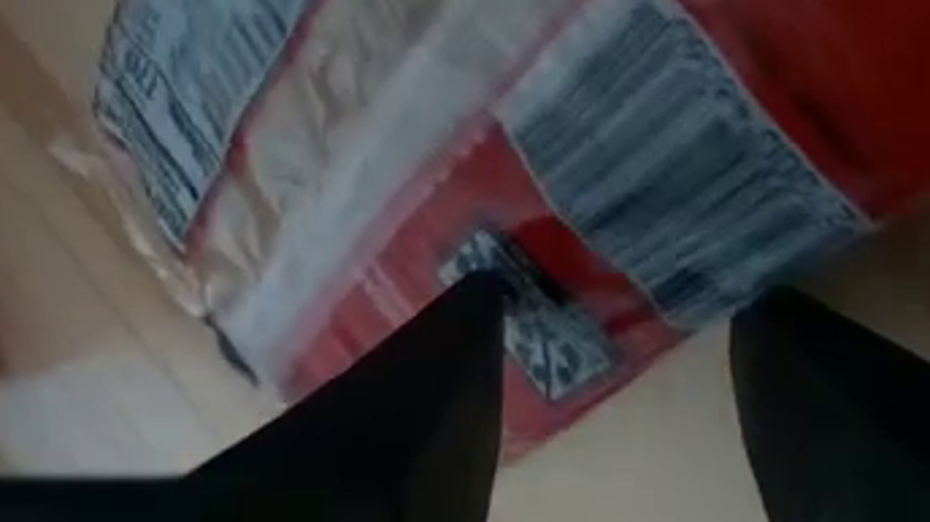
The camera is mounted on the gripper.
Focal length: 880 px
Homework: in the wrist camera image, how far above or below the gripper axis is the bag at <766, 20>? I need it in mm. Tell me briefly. About 39 mm up.
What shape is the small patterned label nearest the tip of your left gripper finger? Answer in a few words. A narrow rectangle
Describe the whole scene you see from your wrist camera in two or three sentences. A red package with a clear section and printed white labels lies on a light wood-look surface. My two dark gripper fingers reach in from the bottom of the view, with the left one overlapping the package. The picture is dim and rather blurry, so the printed text can't be read.
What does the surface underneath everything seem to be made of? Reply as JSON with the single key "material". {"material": "wood"}
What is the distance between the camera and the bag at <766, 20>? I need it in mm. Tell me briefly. I'd estimate 87 mm.
